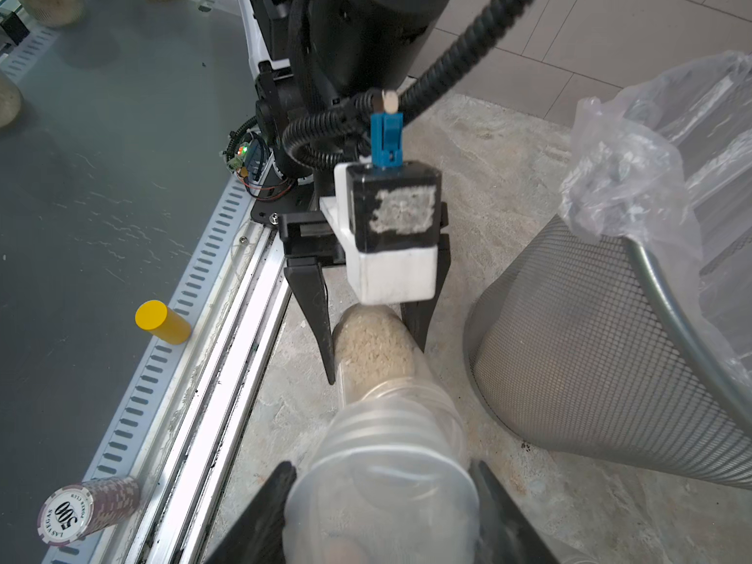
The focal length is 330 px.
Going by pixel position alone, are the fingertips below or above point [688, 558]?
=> The fingertips appear above point [688, 558] in the image.
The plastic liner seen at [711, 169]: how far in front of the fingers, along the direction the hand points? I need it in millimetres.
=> Around 211 mm forward.
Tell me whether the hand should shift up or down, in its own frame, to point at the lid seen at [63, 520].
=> It's down.
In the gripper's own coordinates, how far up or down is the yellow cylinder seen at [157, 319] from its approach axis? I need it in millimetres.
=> Go 87 mm down.
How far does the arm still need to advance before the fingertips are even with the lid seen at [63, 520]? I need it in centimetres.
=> Close to 9.7 cm.
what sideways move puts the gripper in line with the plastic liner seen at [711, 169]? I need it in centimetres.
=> From here, 26.5 cm to the right.
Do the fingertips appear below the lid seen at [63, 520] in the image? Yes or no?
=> No.
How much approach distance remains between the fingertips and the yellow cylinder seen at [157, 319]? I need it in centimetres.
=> 22.3 cm ahead.
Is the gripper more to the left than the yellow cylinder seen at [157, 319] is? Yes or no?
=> no
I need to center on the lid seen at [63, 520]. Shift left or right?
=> Left, as far as I can tell.
